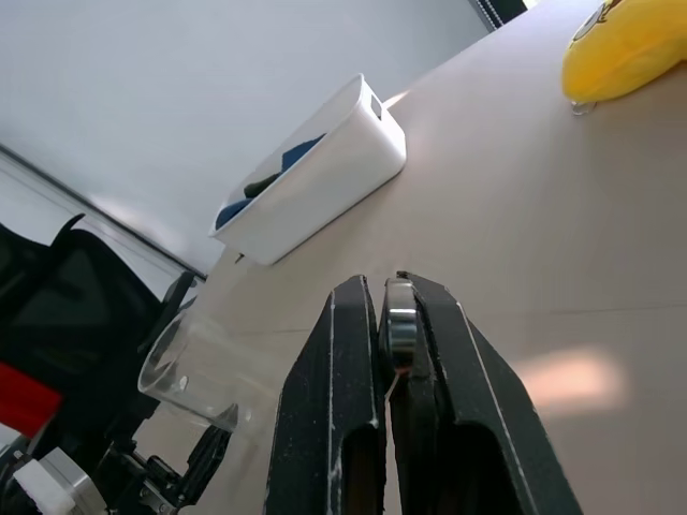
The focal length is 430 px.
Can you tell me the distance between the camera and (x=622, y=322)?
7.68 inches

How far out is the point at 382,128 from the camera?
0.425 meters

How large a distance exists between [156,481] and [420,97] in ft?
1.623

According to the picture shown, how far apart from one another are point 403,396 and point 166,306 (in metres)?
1.096

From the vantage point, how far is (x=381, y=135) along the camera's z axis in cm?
42.2

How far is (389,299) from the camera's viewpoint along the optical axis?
0.236ft

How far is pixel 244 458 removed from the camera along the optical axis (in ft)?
1.138

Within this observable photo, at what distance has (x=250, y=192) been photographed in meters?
0.556

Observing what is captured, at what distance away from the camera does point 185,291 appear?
109.1cm

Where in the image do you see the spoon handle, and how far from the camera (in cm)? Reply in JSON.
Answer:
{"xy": [398, 322], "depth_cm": 6.7}

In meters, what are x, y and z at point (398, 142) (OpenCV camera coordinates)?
(0.062, -0.121, 0.446)

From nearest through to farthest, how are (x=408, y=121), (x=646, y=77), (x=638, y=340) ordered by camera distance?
(x=638, y=340), (x=646, y=77), (x=408, y=121)

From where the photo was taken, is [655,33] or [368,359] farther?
[655,33]

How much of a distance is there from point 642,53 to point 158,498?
42.0 cm

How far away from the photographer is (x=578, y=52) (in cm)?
27.3

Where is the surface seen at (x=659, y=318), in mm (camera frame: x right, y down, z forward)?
(140, 27, 184)
